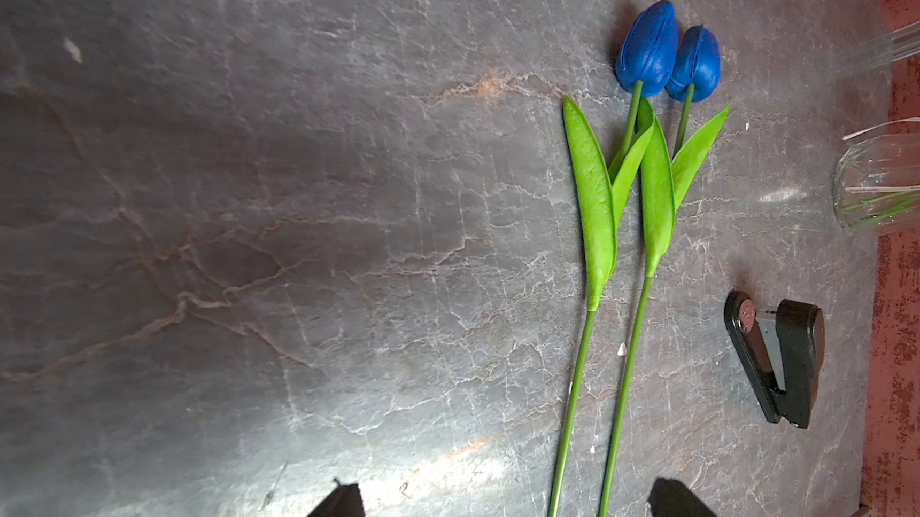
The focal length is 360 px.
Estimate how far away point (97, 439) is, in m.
0.109
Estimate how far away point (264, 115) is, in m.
0.129
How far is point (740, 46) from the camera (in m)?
0.313
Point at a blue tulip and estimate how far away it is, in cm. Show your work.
Location: (646, 59)
Opposite edges: (626, 38), (675, 55)
Size in the image = √((675 - 626)² + (55 - 38)²) = 52 px
Physical size ≈ 3.0 cm
Distance from the camera = focal length × physical size / size in the image = 360 × 3.0 / 52 = 20.8 cm
